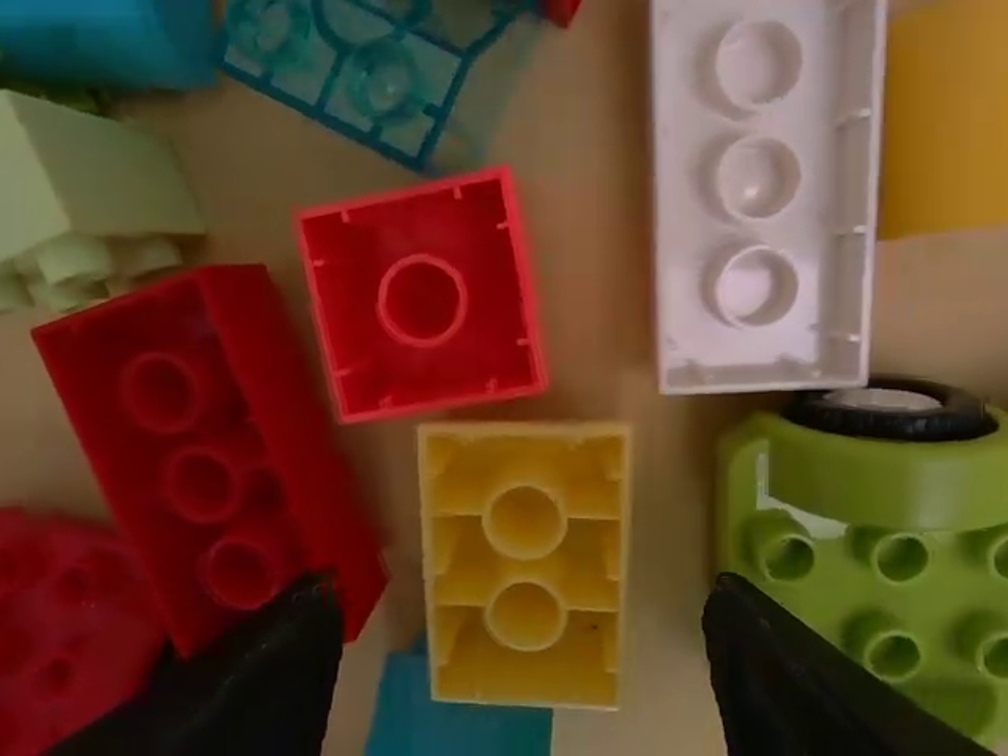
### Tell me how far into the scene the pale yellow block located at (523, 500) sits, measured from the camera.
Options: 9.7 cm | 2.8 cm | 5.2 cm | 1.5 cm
9.7 cm

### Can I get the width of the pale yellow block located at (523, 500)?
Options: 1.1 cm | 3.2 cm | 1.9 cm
3.2 cm

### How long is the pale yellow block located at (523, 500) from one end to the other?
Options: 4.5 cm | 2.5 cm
4.5 cm

